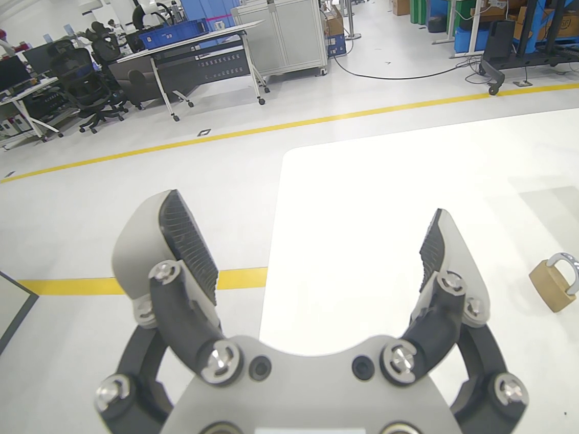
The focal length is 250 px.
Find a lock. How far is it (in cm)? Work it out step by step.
Location: (551, 286)
Opposite edges: (545, 260), (575, 299)
Span in the image = √((575 - 545)² + (299 - 260)²) = 49 px
Real span ≈ 4.5 cm
Distance from the camera = focal length × real span / span in the image = 250 × 4.5 / 49 = 23.0 cm
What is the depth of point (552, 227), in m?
0.301
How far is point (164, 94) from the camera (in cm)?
285.8
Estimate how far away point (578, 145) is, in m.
0.395
